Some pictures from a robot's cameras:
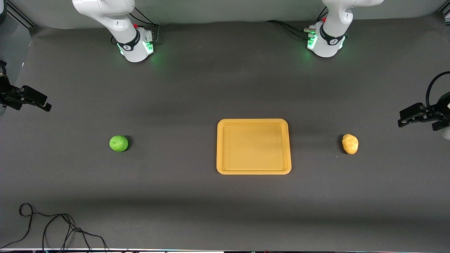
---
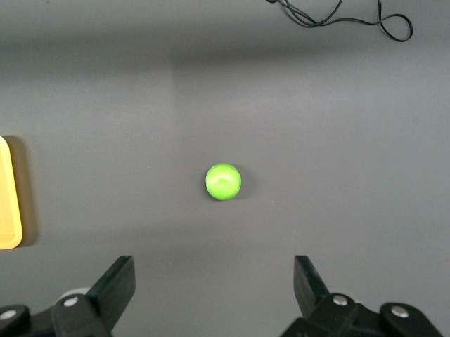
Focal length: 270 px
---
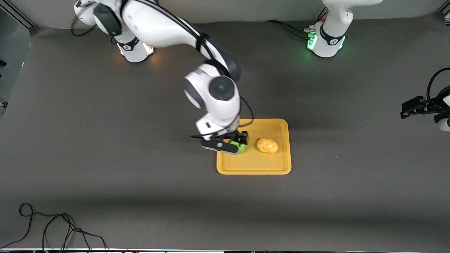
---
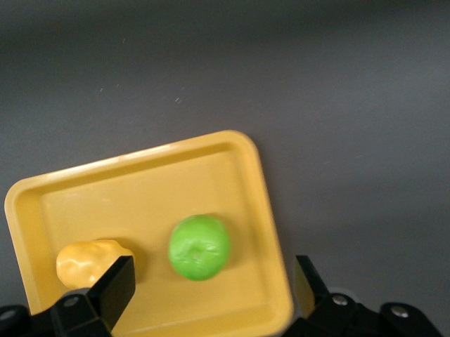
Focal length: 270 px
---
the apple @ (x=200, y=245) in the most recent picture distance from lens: 29.5 centimeters
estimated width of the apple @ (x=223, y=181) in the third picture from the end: 7.4 centimeters
